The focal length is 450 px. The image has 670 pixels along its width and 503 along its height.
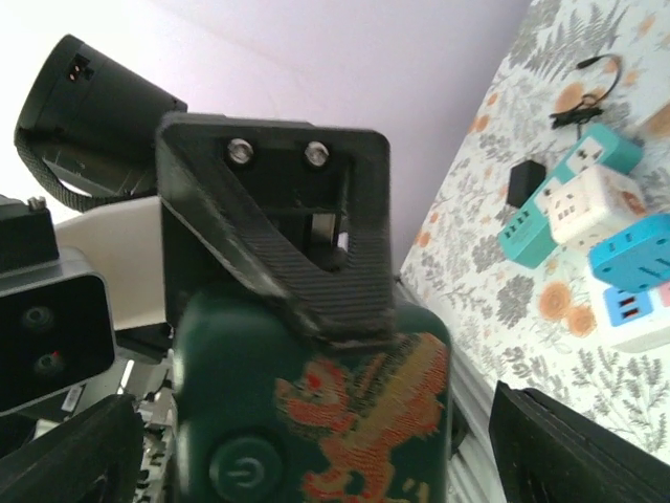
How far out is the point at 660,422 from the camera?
33.9cm

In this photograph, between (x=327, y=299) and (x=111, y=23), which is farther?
(x=111, y=23)

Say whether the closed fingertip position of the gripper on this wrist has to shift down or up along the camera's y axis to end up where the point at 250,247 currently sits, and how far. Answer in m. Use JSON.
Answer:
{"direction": "up", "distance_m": 0.035}

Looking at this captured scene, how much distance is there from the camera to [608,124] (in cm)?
47.7

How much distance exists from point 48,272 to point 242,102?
0.648 meters

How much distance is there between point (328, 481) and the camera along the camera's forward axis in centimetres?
8.4

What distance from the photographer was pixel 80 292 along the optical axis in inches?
5.16

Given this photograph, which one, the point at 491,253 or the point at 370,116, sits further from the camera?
the point at 370,116

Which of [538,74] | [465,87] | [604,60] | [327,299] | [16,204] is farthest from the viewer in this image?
[465,87]

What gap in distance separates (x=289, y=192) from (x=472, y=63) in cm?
74.6

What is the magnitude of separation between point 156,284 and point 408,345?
0.338 ft

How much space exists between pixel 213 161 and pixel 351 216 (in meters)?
0.036

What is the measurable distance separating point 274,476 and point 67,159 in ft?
0.555

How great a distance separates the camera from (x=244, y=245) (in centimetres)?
9.0

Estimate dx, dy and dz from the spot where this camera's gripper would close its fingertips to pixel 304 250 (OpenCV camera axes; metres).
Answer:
(-0.007, -0.035, 0.041)

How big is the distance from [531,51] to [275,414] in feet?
2.336

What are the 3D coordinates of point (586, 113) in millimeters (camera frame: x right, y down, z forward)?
(275, -150, 501)

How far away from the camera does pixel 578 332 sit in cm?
42.9

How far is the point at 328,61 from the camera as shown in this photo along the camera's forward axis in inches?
28.49

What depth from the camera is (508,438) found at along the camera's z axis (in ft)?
0.321

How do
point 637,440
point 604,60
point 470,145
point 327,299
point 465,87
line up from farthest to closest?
point 465,87 → point 470,145 → point 604,60 → point 637,440 → point 327,299

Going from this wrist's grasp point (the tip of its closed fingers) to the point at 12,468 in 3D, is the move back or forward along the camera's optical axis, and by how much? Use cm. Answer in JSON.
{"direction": "back", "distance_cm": 3.5}

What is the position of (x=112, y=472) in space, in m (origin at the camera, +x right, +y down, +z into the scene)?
(-0.043, 0.042, 0.084)

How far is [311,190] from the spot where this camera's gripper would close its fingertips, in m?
0.062

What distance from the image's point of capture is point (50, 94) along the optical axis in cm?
17.5

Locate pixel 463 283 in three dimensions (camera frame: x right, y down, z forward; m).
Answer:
(0.176, 0.044, 0.627)

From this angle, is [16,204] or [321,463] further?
[16,204]
